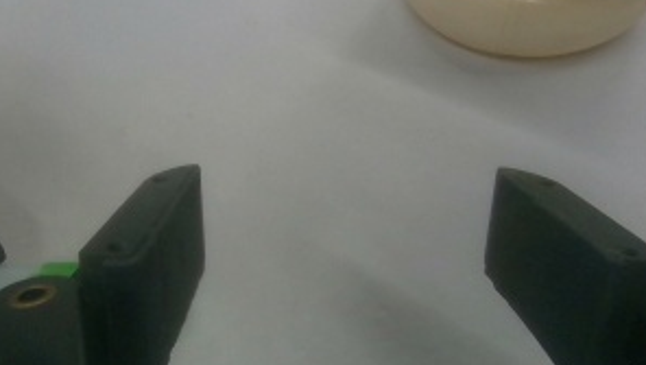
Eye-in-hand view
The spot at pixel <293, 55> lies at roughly 205 mm from the camera.
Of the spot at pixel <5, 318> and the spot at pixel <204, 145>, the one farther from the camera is the spot at pixel <204, 145>.
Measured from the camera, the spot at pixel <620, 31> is 184 mm away.
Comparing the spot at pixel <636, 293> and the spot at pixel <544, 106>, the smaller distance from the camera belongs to the spot at pixel <636, 293>.
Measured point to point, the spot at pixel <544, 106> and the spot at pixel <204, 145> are 130 mm apart.
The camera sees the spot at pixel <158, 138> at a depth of 185 mm.
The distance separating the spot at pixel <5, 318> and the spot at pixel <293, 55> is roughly 165 mm.
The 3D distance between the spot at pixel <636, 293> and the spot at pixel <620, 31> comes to 154 mm.
